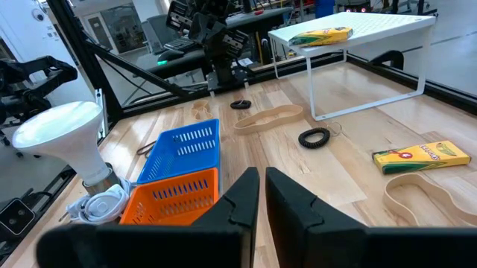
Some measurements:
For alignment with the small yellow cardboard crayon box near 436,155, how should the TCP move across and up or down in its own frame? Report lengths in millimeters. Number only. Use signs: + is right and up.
(239, -74)
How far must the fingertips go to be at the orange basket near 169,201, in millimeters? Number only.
251
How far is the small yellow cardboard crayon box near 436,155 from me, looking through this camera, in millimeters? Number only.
304
